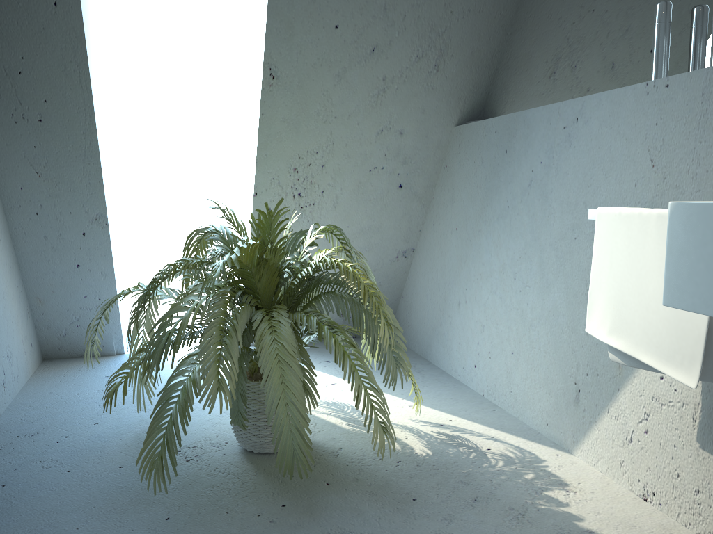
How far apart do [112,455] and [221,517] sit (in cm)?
63

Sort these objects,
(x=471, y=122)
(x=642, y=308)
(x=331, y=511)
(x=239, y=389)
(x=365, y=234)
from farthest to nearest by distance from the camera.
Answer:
(x=365, y=234)
(x=471, y=122)
(x=239, y=389)
(x=331, y=511)
(x=642, y=308)

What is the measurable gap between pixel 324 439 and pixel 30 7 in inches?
73.6

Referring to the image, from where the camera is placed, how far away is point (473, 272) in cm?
283

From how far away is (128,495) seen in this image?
1.87m

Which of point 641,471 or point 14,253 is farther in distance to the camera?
point 14,253

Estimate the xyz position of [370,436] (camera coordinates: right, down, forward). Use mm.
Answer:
(51, 638, 2323)

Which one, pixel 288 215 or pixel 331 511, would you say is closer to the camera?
pixel 331 511

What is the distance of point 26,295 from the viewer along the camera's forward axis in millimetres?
3058

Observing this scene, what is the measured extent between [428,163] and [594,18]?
1.10 metres

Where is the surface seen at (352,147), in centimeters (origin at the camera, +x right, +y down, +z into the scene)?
(-2, -56, 290)

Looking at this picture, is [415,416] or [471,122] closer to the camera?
[415,416]

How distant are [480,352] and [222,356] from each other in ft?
4.59

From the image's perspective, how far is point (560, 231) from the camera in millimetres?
2181

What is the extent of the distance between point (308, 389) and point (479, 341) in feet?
3.59

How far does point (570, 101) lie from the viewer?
6.90ft

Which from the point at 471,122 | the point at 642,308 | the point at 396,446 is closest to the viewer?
the point at 642,308

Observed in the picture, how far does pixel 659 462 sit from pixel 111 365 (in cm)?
265

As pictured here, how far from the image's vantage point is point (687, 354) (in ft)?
4.60

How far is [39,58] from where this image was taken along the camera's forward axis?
2.30 metres

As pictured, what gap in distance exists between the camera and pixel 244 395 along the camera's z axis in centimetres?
196

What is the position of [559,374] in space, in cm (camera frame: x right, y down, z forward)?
(73, 39, 222)

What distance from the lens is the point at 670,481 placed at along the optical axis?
1.73 meters
